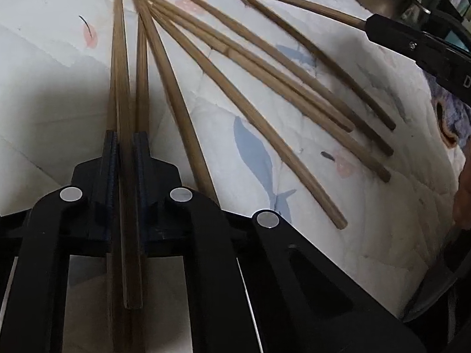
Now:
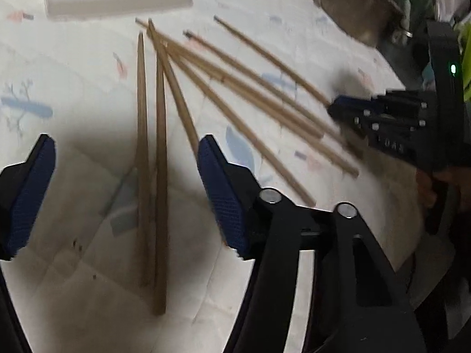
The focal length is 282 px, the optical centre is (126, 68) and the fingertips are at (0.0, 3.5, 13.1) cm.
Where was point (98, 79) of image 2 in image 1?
[57, 49]
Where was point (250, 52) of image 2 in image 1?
[258, 17]
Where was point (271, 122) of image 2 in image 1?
[290, 110]
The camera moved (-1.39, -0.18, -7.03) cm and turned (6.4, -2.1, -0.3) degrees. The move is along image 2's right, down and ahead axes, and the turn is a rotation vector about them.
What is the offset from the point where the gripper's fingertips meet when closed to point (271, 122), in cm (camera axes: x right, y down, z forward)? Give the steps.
Match in image 1: (290, 110)
Lens distortion: large, but it has little effect on this depth
Corrected for the turn = (290, 110) rotated by (-6.4, 2.1, 0.3) degrees = (308, 145)
Shift in x = 308 − 271 = 37 px
Pixels from centre = 308 − 126 = 182 px
Depth = (focal length × move right − pixels from centre × move ahead) / shift = (282 × (-1.39) − 182 × (-7.03)) / 37 = (-391.98 − (-1279.46)) / 37 = 887.48 / 37 = 24.0 cm
Right of the camera ≈ 13.8 cm
Down from the camera ≈ 5.1 cm
Offset = (right, down, depth) − fingertips = (13.8, 5.1, 24.0) − (0.0, 3.5, 13.1) = (13.8, 1.6, 10.9) cm
Is that point where the fingertips would close? no
